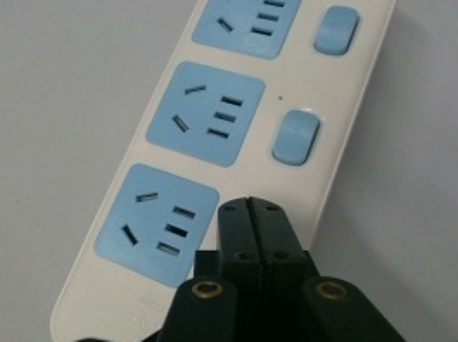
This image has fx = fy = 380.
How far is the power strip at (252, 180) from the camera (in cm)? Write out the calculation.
True size ≈ 6.9 cm
Edge pixels: (138, 128), (320, 212)
Size in pixels = √((320 − 138)² + (212 − 128)²) = 200 px
Distance = focal length × true size ÷ size in pixels = 380 × 6.9 ÷ 200 = 13.1 cm
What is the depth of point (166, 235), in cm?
12.1
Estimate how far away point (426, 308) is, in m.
0.126
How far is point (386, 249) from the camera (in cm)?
13.4
